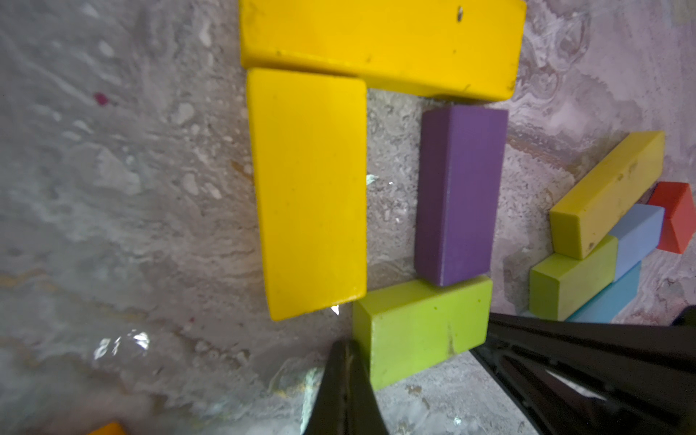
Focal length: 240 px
| object width the short yellow block at 308,191 | 3 cm |
| the purple block at 457,195 major axis length | 6 cm |
| deeper of the lime green block at 421,327 and the short yellow block at 308,191 | The lime green block |
| the purple block at 457,195_width | 3 cm |
